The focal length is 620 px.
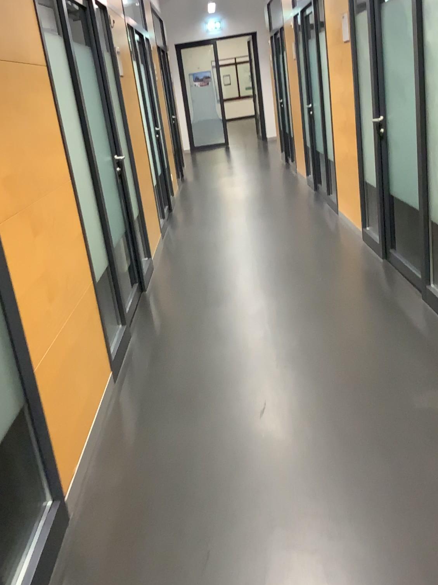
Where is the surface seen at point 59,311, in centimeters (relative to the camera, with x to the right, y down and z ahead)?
(-62, 7, 242)

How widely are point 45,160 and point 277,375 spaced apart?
1.51 metres

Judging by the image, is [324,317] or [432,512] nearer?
[432,512]

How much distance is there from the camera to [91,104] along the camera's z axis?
11.2 feet

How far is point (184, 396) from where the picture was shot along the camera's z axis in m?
3.02

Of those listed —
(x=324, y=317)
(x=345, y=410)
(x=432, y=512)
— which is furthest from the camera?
(x=324, y=317)

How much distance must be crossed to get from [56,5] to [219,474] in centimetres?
230

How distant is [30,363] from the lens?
2.02 metres

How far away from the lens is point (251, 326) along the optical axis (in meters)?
3.77

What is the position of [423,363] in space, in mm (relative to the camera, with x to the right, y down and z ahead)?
(998, 348, 3035)

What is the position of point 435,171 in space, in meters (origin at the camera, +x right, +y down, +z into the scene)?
(1.14, -0.63, 3.27)

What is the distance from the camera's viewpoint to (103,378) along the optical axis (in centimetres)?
305

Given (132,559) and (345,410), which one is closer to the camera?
(132,559)

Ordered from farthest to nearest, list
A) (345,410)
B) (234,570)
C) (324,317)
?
(324,317), (345,410), (234,570)

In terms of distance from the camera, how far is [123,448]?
2.62 meters

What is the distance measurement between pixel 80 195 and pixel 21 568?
178cm

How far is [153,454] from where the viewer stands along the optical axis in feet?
8.40

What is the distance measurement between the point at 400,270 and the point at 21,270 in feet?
9.86

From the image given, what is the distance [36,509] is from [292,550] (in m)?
0.87

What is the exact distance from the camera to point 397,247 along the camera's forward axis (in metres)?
4.58

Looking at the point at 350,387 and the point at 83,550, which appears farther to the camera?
the point at 350,387

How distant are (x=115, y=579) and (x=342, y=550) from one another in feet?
2.31

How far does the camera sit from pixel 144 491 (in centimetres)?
232
